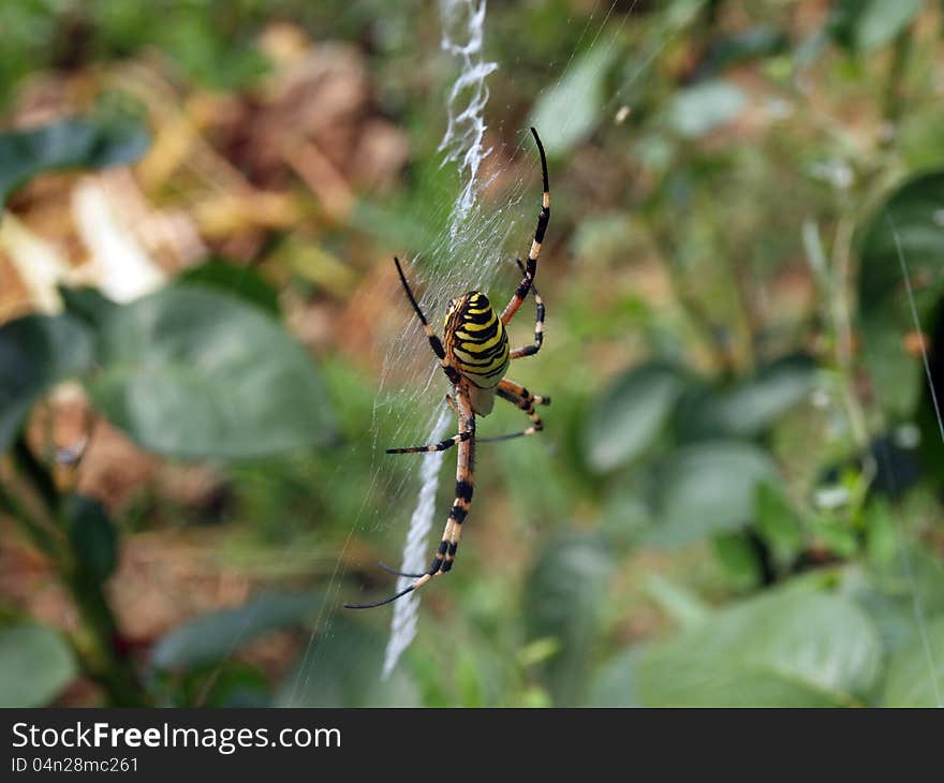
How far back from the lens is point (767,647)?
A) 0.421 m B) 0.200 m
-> B
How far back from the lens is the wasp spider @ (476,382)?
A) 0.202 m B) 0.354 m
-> A
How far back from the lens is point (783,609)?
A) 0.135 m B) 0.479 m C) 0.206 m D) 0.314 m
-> C
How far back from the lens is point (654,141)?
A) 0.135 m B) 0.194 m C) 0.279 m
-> C
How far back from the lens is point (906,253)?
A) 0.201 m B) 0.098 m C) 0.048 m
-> A
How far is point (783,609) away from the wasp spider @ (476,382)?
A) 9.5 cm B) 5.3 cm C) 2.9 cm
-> B
